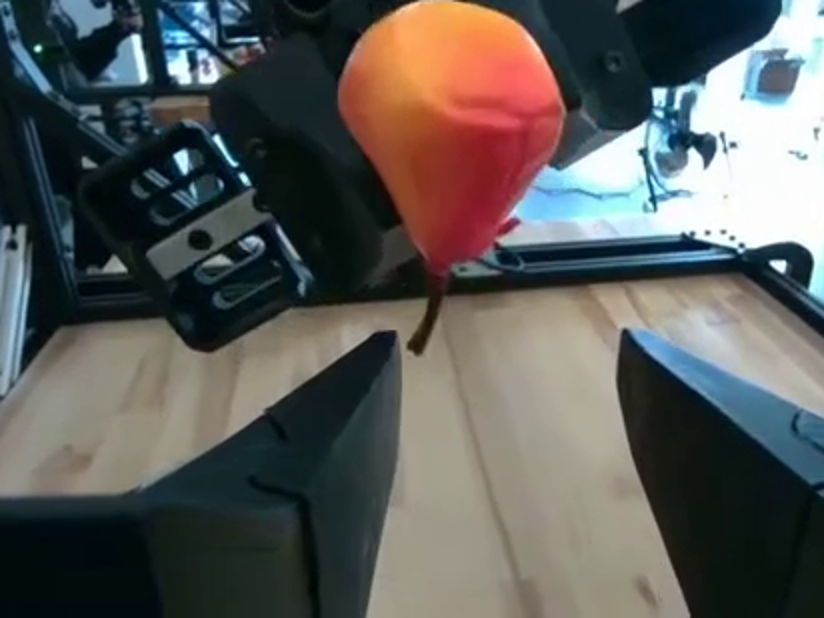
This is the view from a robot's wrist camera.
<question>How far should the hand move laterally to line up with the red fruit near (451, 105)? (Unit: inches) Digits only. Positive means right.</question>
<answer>-0.5</answer>
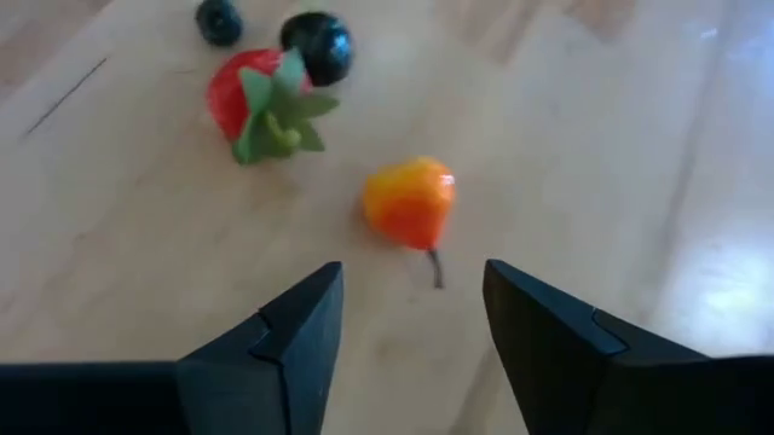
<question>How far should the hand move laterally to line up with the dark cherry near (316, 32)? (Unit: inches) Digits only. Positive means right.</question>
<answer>-1.3</answer>
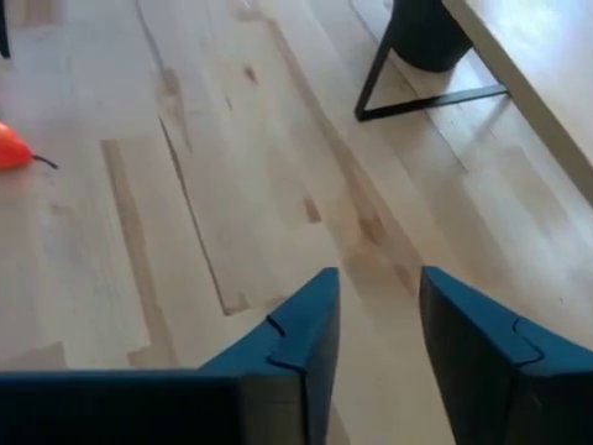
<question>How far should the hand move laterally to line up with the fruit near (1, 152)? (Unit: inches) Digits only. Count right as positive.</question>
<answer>-9.0</answer>
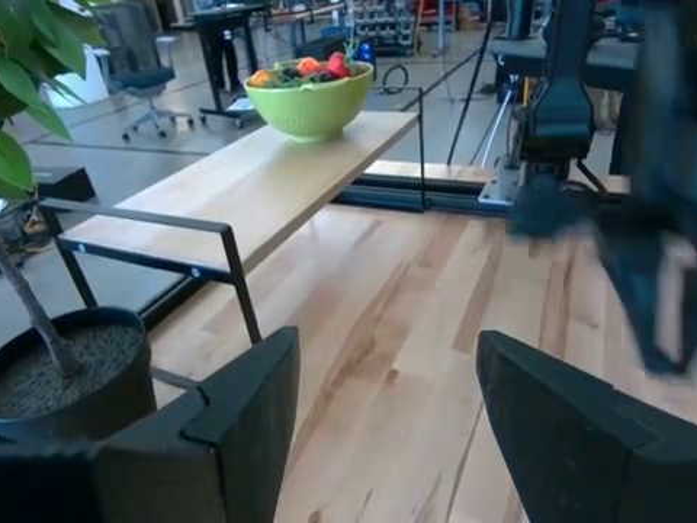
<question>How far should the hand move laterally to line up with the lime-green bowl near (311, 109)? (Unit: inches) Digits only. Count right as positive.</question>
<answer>-1.9</answer>
